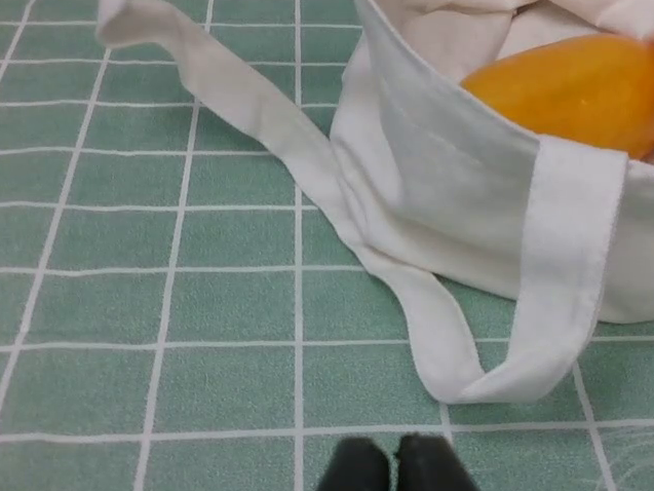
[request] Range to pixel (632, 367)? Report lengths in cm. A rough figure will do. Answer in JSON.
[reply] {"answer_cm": 31}
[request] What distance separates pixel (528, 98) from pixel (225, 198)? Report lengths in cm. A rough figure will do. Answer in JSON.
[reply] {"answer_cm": 13}
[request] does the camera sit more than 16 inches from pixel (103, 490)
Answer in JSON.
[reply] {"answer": false}
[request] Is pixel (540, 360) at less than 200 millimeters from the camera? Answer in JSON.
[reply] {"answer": false}
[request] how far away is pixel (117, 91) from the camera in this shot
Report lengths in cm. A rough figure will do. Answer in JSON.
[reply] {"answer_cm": 44}
